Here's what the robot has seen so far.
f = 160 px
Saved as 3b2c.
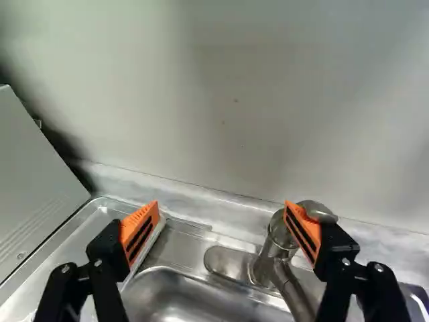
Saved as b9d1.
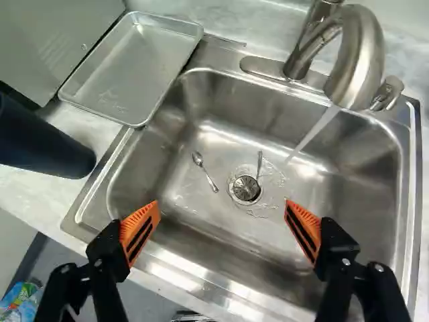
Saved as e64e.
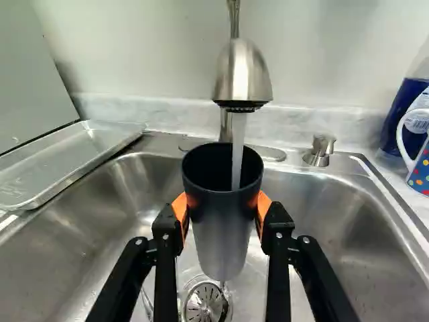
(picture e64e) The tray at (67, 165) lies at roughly 34.5 cm from the camera.
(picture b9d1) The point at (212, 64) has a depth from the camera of 40.6 cm.
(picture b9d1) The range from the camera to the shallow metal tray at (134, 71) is 40.0 cm.
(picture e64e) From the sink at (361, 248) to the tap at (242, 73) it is 34.9 cm.
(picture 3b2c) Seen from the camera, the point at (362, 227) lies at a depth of 30.1 cm.
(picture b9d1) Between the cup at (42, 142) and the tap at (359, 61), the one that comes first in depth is the tap.
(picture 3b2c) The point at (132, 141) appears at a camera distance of 35.1 cm.
